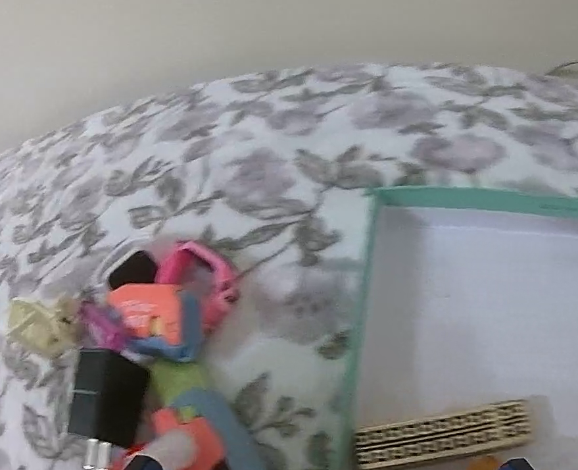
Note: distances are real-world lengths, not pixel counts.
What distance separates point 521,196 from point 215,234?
0.681 ft

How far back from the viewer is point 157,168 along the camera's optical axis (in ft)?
1.259

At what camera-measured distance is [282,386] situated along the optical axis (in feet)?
0.671

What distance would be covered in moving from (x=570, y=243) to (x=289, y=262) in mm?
181

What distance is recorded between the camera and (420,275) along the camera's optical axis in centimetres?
22.3

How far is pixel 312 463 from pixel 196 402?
6.8 centimetres

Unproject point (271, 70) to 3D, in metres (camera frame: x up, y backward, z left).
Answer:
(0.197, -0.454, 0.023)

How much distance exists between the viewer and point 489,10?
35.0 centimetres

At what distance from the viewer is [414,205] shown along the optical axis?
240 mm

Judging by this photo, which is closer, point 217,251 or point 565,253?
point 565,253

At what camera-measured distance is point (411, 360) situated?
0.192 metres

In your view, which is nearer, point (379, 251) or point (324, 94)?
point (379, 251)

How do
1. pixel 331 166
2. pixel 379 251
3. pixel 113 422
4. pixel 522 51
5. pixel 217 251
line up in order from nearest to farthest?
pixel 113 422, pixel 379 251, pixel 217 251, pixel 331 166, pixel 522 51

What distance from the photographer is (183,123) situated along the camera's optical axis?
0.428m

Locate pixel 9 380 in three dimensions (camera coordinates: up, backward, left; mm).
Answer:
(-103, -269, 242)

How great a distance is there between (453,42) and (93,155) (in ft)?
1.424

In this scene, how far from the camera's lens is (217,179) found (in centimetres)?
33.8

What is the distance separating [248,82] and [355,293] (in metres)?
0.315

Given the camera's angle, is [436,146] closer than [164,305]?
No

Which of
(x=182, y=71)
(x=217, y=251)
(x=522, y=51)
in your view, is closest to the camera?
(x=217, y=251)

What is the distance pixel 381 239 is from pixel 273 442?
0.134 meters

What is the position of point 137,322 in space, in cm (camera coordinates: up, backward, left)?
(-4.8, -22.7, 9.2)

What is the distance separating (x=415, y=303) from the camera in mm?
213
